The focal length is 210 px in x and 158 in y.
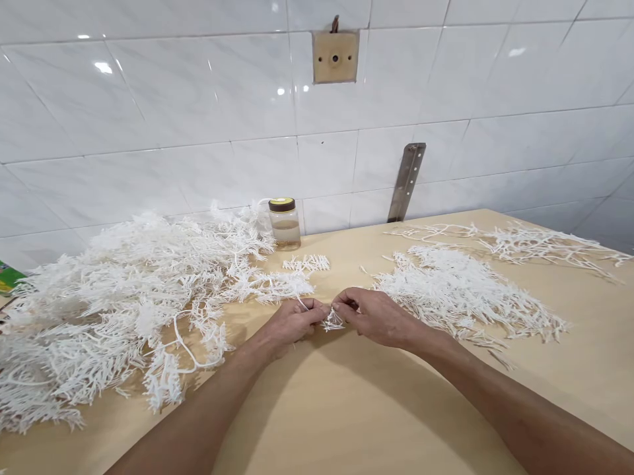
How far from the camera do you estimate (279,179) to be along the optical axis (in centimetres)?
52.8

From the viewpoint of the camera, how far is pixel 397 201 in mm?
687

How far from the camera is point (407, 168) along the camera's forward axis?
0.62 meters

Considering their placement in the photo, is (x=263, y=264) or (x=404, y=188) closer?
(x=263, y=264)

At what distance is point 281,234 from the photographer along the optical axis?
1.801 ft

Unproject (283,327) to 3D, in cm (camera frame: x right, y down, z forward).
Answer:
(-4.6, 16.4, 28.2)

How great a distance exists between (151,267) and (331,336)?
35.7 cm

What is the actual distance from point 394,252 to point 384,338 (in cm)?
33.1

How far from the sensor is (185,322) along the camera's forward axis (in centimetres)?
35.9

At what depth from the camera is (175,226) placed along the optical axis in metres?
0.44

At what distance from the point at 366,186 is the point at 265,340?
1.813 feet

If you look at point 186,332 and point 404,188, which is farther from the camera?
point 404,188

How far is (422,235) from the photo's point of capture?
2.135 ft

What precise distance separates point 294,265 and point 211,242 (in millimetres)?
208

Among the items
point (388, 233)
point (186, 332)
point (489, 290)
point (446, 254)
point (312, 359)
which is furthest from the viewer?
point (388, 233)

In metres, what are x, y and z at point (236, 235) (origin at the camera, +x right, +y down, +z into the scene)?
(-0.208, -0.006, 0.517)

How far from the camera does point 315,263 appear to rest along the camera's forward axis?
51.5 cm

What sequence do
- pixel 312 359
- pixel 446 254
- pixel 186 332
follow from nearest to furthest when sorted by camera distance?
pixel 312 359, pixel 186 332, pixel 446 254

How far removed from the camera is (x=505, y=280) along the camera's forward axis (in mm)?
472

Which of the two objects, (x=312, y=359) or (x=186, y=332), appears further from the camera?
(x=186, y=332)

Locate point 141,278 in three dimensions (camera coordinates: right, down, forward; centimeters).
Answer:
(-30.9, 9.7, 33.0)

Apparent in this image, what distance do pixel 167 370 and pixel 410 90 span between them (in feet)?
2.66

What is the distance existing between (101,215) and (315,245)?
55.4 centimetres
